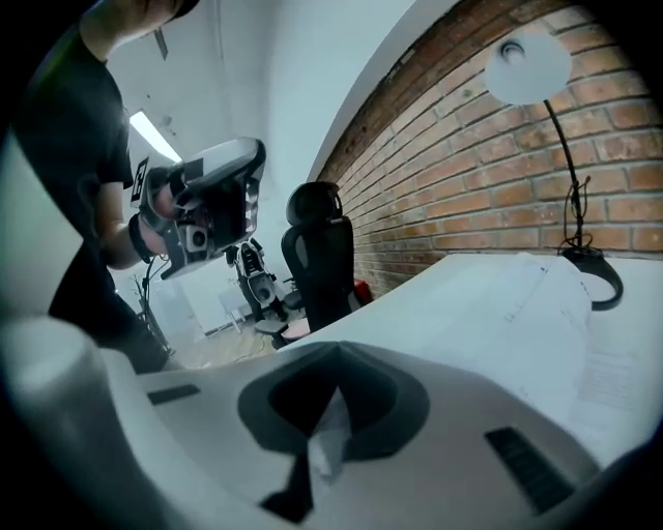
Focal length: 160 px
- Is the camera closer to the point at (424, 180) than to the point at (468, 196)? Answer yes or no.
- no
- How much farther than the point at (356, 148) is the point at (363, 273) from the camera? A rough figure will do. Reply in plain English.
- The gap is 488 mm.
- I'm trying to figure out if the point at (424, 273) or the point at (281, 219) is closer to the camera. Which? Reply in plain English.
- It's the point at (424, 273).
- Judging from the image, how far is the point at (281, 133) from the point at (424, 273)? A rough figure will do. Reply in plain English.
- I'd say 1743 mm.
